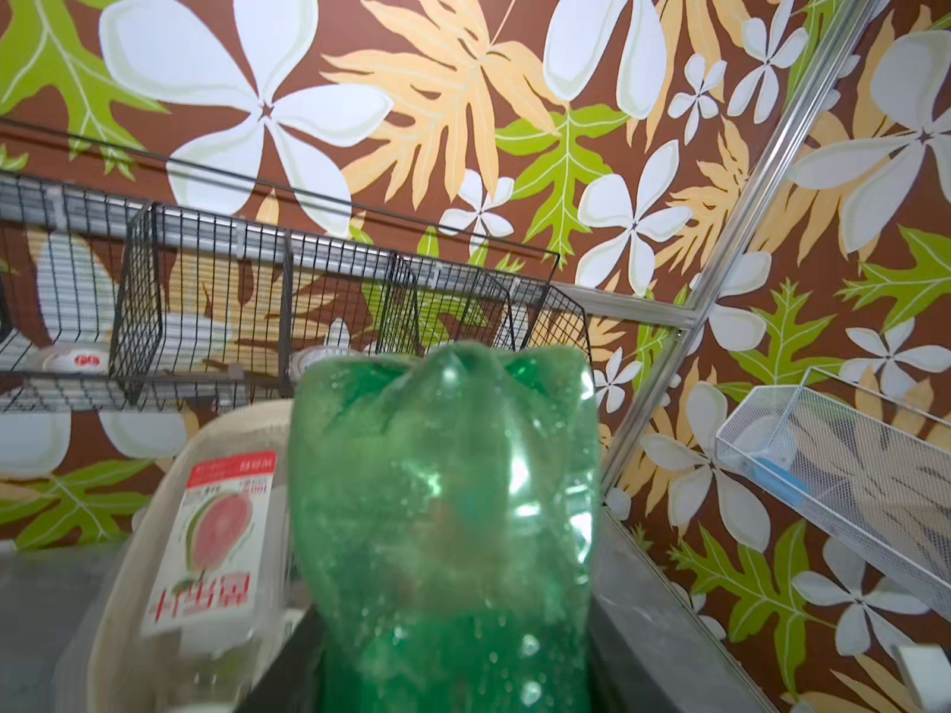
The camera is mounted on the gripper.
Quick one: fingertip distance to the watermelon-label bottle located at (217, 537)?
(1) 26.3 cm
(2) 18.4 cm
2
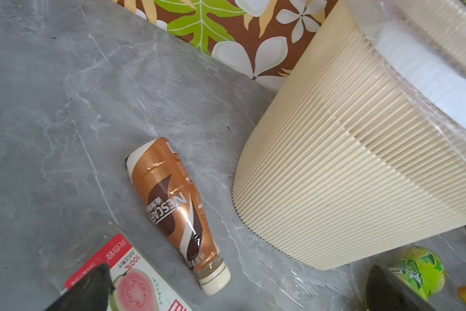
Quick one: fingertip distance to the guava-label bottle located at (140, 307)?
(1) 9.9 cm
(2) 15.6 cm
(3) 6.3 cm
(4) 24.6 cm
2
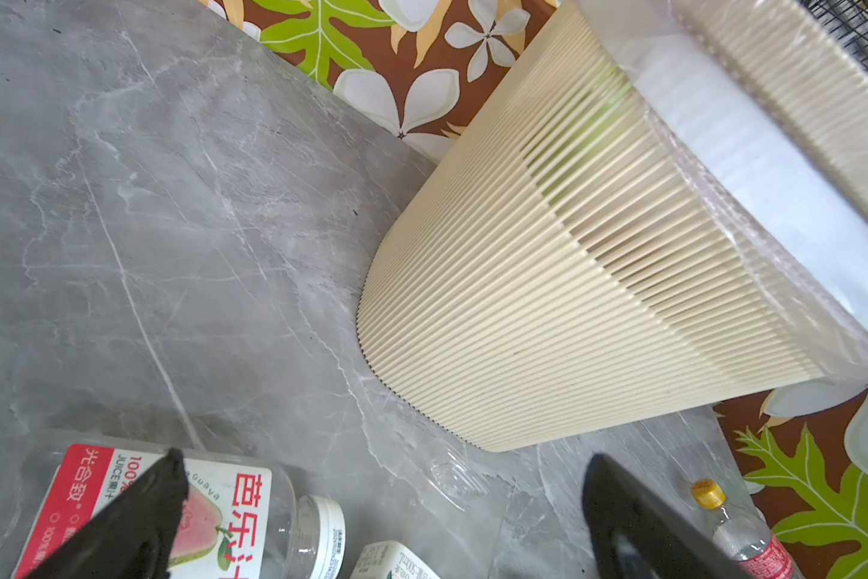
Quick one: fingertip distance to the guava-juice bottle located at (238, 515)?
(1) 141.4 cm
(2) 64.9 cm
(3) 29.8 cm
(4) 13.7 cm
4
